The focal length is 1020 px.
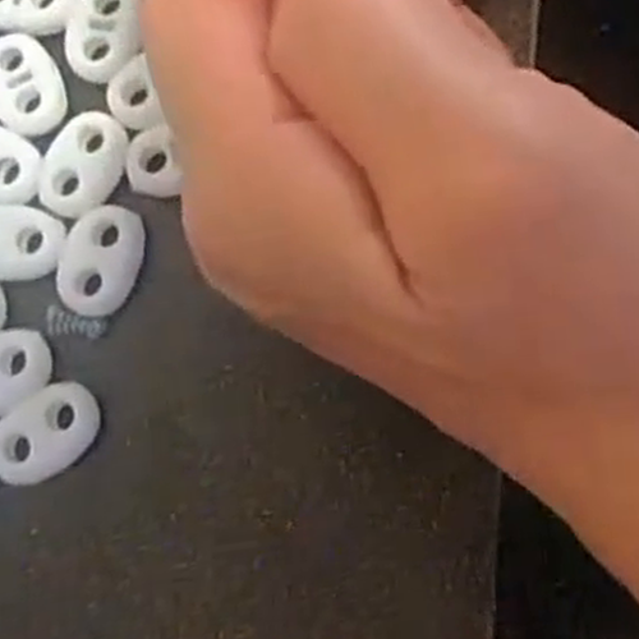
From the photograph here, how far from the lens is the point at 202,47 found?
0.465 feet

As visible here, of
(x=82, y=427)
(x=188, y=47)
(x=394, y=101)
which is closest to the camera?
(x=394, y=101)

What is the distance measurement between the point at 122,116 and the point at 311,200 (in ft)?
0.32

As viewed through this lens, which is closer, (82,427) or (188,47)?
(188,47)

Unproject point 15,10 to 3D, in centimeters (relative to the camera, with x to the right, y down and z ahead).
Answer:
(-6.4, -6.6, 21.8)

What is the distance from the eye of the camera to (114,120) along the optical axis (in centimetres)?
21.3

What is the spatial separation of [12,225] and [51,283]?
0.01 metres

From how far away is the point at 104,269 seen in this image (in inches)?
8.25

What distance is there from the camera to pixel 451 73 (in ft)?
0.40

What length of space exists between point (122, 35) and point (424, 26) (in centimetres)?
10.5

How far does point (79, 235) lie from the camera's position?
0.21m

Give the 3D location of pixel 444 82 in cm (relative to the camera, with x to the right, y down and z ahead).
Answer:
(1.5, -2.9, 12.1)

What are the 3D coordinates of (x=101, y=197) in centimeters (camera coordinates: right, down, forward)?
(-4.5, -2.5, 21.3)

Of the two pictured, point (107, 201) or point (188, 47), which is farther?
point (107, 201)

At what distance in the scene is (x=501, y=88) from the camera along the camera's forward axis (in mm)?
123

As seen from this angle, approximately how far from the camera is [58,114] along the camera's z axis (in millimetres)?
217

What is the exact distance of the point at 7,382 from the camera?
209 mm

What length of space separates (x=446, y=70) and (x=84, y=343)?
114mm

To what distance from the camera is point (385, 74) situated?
0.400ft

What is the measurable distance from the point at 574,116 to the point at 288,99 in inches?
1.45

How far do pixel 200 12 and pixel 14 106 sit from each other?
3.38 inches

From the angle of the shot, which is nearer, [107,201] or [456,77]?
[456,77]

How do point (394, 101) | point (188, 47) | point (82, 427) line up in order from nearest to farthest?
point (394, 101) → point (188, 47) → point (82, 427)
